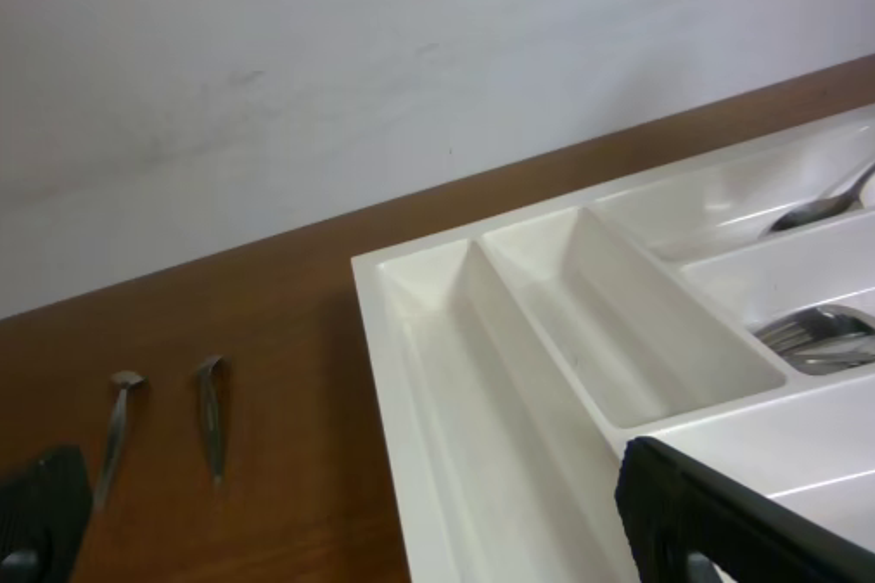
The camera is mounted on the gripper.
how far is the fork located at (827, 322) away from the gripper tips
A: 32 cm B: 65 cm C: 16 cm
A
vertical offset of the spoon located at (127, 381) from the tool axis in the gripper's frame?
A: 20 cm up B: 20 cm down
B
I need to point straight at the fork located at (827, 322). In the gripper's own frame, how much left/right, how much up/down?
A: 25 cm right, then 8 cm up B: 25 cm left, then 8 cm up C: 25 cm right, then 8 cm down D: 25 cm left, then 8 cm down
C
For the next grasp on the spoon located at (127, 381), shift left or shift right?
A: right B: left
B
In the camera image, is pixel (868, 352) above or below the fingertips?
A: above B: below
A
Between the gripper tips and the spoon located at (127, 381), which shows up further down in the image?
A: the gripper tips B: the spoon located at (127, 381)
A
